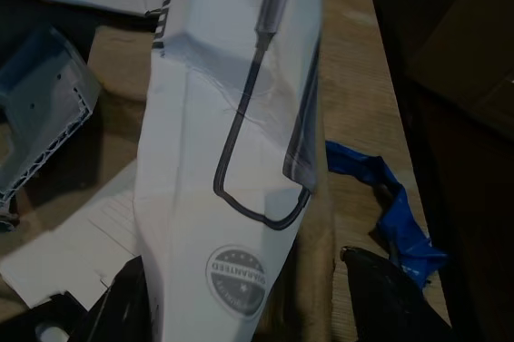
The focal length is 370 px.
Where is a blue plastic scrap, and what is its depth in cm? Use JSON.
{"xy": [411, 250], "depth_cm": 15.2}
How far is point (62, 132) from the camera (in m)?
0.135
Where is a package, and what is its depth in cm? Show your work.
Location: (226, 165)
Edge pixels: (134, 206), (303, 211)
Size in the image = √((303 - 134)² + (211 - 206)²) = 169 px
Physical size ≈ 4.1 cm
Distance from the camera = focal length × physical size / size in the image = 370 × 4.1 / 169 = 9.0 cm
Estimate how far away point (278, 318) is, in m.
0.107
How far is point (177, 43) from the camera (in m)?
0.104
